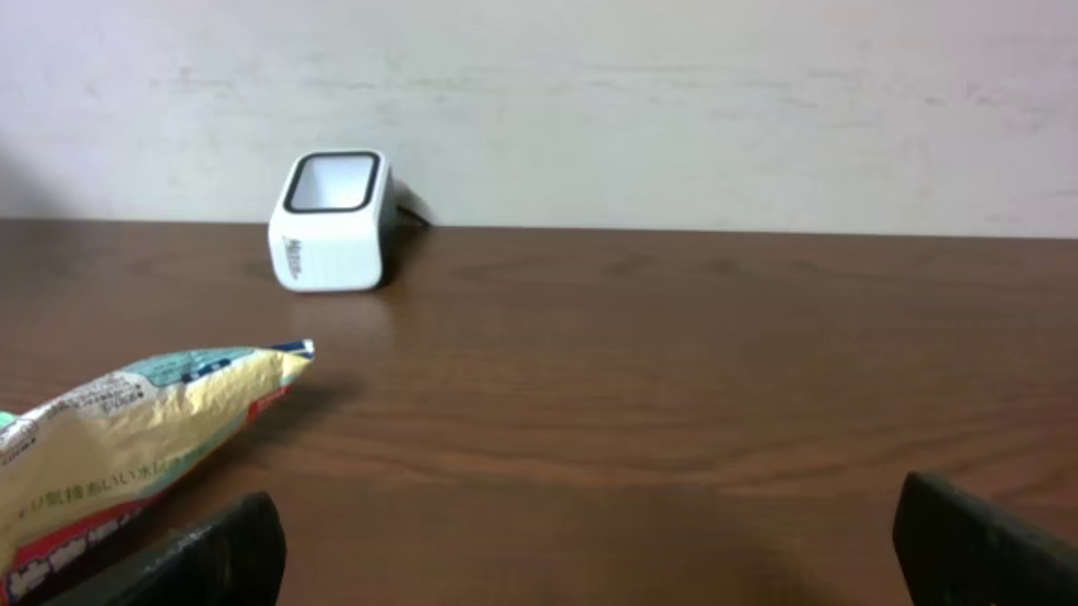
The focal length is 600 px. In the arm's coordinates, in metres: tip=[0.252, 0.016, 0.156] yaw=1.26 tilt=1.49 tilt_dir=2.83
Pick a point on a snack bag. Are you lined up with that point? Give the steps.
Snack bag: at (89, 454)
Where the gripper would land, going straight down: below the picture
Offset right in the picture ~ -0.204 m
Offset up in the picture ~ 0.121 m
Picture right, in the arm's axes = (cos(yaw), sin(yaw)) = (cos(1.26), sin(1.26)) = (0.306, 0.952)
Picture up, in the arm's axes = (-sin(yaw), cos(yaw)) = (-0.952, 0.306)
Move = offset right * picture right + offset up * picture up = -0.204 * (0.306, 0.952) + 0.121 * (-0.952, 0.306) = (-0.178, -0.157) m
New position = tip + move = (0.252, 0.016) + (-0.178, -0.157) = (0.074, -0.141) m
Length of the move = sqrt((-0.178)**2 + (-0.157)**2) = 0.237 m
Lined up (within 0.02 m)? 0.237 >= 0.02, so no
